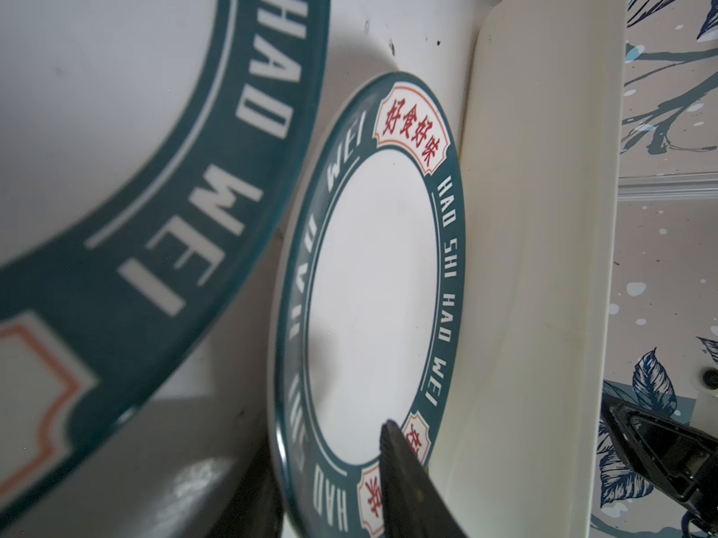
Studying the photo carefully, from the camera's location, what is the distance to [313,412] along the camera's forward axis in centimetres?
10.0

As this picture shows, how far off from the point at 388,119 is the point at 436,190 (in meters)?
0.07

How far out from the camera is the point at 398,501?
0.244 ft

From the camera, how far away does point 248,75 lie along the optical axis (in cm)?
6.1

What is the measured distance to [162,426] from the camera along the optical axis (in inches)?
2.46

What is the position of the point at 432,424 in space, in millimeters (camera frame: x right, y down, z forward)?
(43, 88, 190)

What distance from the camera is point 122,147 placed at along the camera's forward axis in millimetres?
46

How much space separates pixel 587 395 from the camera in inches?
6.83

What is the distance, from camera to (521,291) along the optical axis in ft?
0.66

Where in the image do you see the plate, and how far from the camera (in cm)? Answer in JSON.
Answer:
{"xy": [369, 303], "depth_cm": 12.9}

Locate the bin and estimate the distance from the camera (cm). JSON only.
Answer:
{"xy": [533, 279], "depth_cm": 19.7}

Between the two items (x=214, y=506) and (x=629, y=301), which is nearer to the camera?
(x=214, y=506)

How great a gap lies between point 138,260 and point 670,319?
96.6 centimetres

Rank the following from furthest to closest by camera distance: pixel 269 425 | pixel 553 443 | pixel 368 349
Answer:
pixel 553 443 → pixel 368 349 → pixel 269 425

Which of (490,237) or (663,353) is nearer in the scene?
(490,237)

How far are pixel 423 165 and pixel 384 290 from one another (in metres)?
0.06

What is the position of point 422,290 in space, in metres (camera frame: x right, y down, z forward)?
(0.036, 0.012, 0.181)

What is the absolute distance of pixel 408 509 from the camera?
6.6 cm

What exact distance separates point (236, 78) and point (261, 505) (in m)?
0.08
